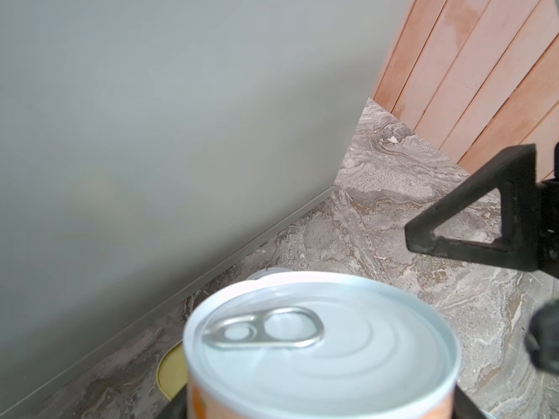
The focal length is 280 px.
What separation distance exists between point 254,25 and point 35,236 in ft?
0.46

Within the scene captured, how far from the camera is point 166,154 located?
163 millimetres

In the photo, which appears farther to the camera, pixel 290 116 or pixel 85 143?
pixel 290 116

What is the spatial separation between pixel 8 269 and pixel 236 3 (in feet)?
0.51

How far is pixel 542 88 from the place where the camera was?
1.438 ft

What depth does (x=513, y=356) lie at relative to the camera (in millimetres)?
295

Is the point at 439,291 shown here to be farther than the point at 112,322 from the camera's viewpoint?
Yes

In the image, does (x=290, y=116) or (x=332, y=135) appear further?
(x=332, y=135)

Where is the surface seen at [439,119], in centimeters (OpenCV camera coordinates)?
(34.5, -18.1, 57.9)

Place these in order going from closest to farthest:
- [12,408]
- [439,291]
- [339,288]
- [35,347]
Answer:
[339,288] → [35,347] → [12,408] → [439,291]

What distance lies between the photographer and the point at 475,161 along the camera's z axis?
55.5 centimetres

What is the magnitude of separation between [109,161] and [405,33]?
62.9 cm

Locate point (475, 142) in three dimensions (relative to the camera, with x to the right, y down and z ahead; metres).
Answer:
(0.404, -0.128, 0.542)

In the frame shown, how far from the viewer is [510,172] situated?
5.36 inches

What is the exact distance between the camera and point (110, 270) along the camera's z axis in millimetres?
192

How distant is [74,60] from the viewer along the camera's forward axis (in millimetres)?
112

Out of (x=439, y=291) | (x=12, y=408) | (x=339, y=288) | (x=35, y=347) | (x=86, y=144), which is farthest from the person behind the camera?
(x=439, y=291)

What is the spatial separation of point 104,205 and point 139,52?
0.07 meters

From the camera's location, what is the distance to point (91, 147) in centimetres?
13.5

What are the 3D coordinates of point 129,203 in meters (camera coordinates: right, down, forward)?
(-0.081, -0.003, 0.168)

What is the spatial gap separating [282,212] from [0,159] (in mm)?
232

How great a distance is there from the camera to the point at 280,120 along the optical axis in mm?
213

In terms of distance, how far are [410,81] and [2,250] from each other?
0.67 metres
